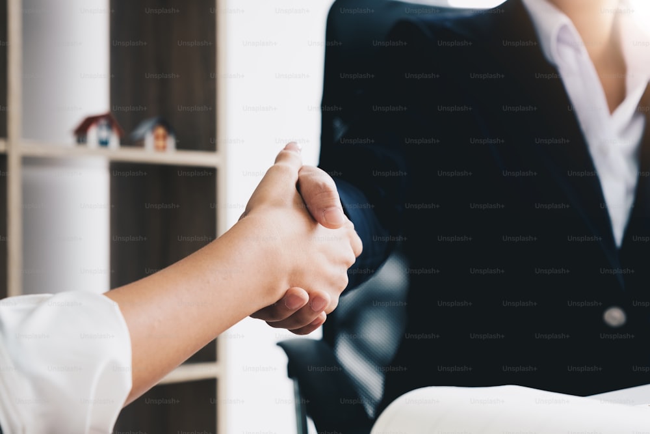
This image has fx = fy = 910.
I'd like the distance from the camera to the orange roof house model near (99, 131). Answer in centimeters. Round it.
131 cm
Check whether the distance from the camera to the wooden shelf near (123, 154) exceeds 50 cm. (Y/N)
Y
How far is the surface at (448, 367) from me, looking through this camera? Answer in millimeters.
1018 mm
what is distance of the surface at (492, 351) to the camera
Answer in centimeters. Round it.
103 cm
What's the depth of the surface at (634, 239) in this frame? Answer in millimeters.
1102 mm
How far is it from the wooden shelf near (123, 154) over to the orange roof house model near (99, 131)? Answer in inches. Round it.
2 in
